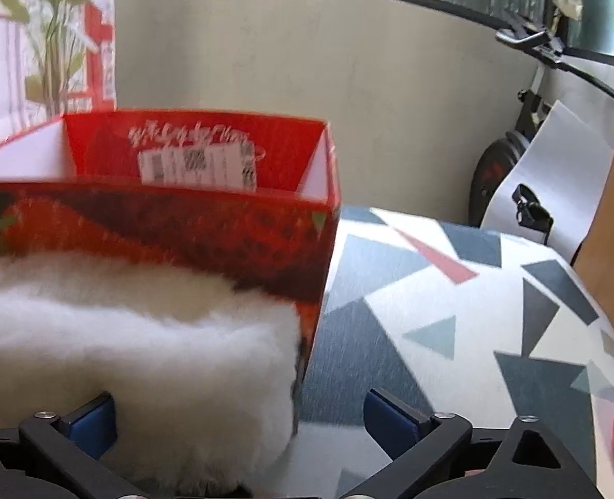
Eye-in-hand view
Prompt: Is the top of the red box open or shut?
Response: It is open.

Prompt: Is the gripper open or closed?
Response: It is open.

Prompt: Which lies at the greater depth: point (87, 292) or the grey wall @ (368, 69)?
Response: the grey wall @ (368, 69)

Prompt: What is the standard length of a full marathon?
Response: About 42.2 kilometres.

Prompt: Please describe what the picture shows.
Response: A gripper is positioned over a surface with a geometric pattern, near a red box with a fluffy white item in front of it and a pale wall behind.

